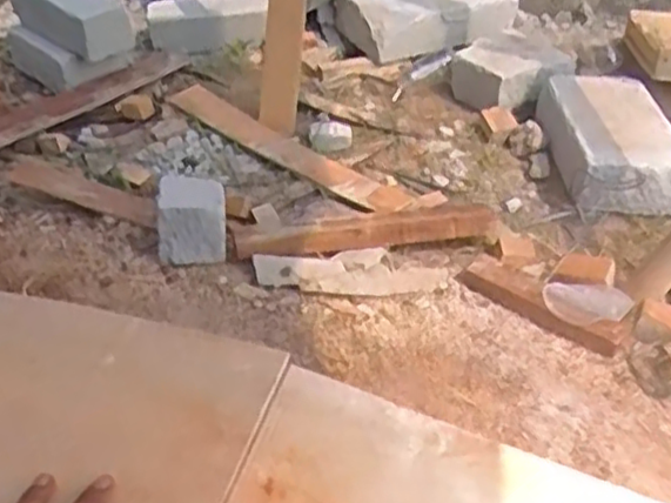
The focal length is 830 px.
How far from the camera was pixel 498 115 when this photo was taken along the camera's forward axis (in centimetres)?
167.3

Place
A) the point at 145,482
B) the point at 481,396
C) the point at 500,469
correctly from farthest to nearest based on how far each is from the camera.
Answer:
1. the point at 481,396
2. the point at 500,469
3. the point at 145,482

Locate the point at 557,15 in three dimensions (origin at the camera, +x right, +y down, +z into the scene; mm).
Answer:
(542, -574, 2015)

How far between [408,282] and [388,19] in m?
0.776

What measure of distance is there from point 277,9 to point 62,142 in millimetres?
475

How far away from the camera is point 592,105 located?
1.534 metres

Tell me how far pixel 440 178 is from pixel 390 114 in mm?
224

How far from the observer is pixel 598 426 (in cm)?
96.8

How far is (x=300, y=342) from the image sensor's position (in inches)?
43.23

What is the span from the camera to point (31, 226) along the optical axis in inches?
51.19

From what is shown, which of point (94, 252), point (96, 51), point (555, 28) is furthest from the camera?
point (555, 28)

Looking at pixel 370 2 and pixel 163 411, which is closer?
pixel 163 411

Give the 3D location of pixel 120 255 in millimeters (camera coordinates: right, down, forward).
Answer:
(-321, 6, 1239)

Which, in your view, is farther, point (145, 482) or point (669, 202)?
point (669, 202)

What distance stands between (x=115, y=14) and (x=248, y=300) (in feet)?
2.513

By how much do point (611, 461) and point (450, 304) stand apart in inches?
13.97

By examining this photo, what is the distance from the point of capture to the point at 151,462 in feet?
1.893

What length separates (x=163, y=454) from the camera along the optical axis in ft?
1.904

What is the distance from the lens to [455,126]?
164.4 cm

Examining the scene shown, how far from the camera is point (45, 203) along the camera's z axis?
52.51 inches

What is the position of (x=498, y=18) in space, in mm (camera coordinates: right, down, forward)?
(369, -527, 1870)

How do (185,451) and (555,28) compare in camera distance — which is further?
(555,28)

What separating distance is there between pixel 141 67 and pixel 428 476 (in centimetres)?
129.4
